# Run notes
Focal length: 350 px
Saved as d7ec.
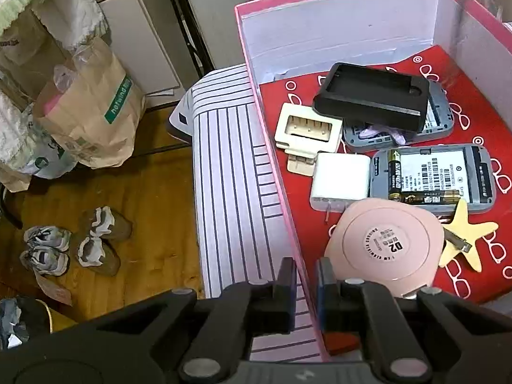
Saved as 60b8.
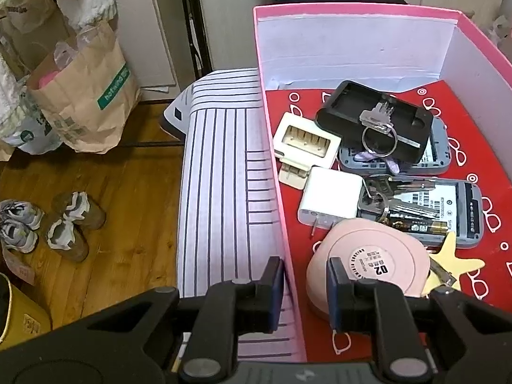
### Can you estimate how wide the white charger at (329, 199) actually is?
4.1 cm

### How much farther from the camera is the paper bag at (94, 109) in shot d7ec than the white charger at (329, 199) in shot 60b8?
61.8 cm

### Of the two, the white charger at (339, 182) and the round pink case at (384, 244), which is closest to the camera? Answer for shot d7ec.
The round pink case

